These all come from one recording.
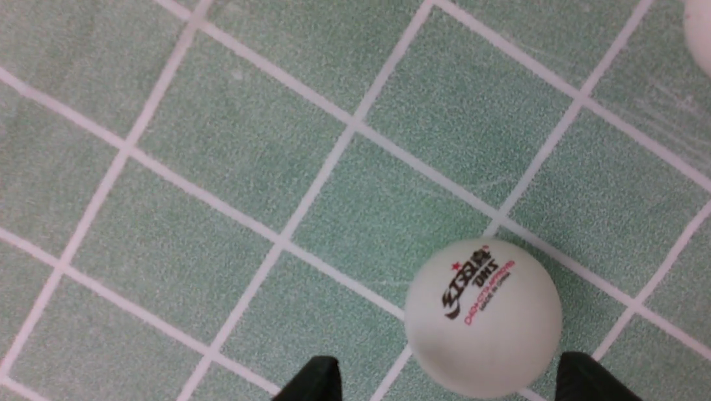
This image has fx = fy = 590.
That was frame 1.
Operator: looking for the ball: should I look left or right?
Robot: right
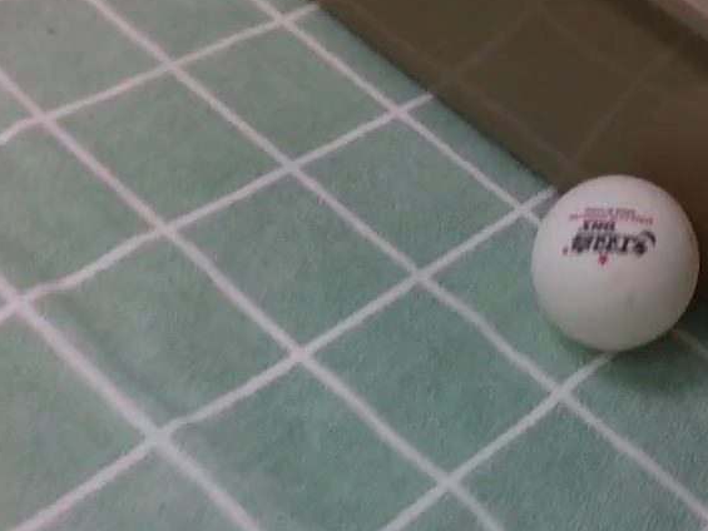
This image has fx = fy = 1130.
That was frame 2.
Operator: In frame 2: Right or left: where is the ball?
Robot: right
